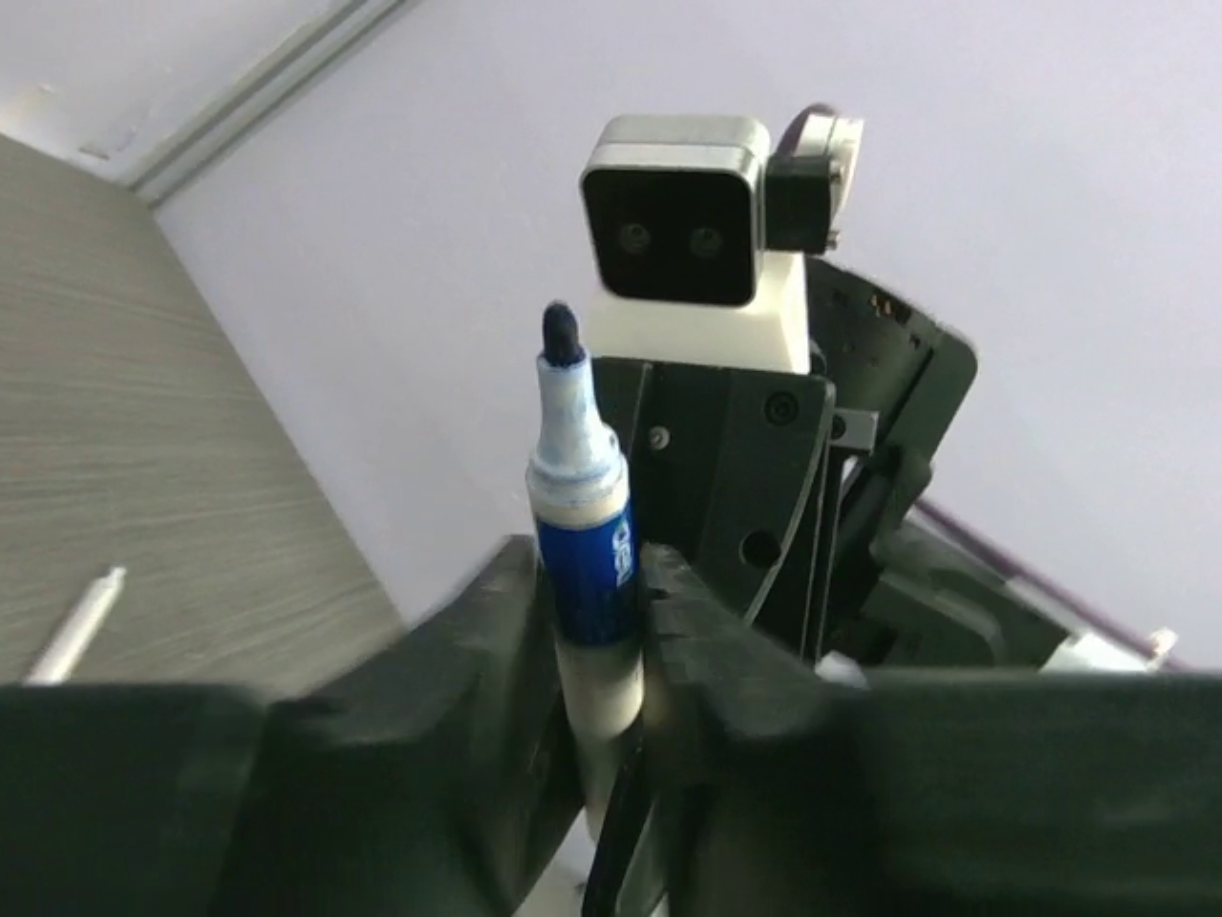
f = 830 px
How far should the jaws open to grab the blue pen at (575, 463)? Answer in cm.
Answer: Approximately 1.3 centimeters
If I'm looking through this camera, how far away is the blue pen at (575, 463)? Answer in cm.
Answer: Approximately 10.7 centimeters
